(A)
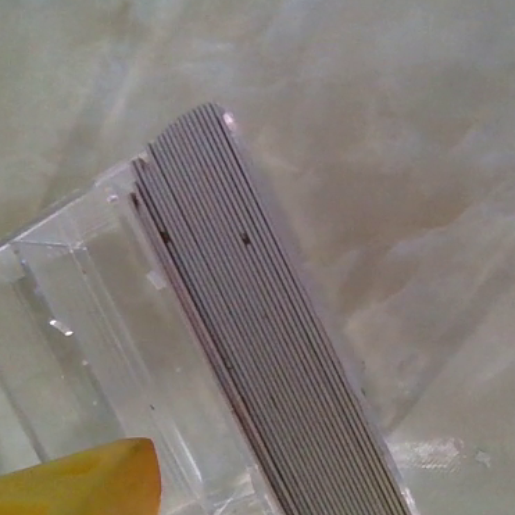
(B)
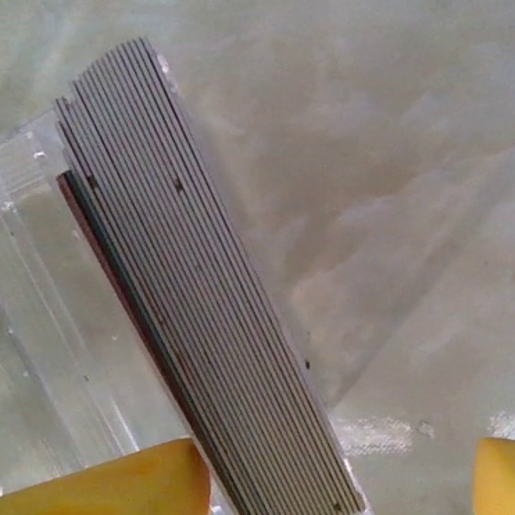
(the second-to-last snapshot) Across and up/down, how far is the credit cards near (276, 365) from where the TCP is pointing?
1.1 cm left, 1.6 cm up
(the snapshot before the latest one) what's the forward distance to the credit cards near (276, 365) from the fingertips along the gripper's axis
0.7 cm
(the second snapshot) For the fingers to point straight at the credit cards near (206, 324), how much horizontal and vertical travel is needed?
2.2 cm left, 2.6 cm up
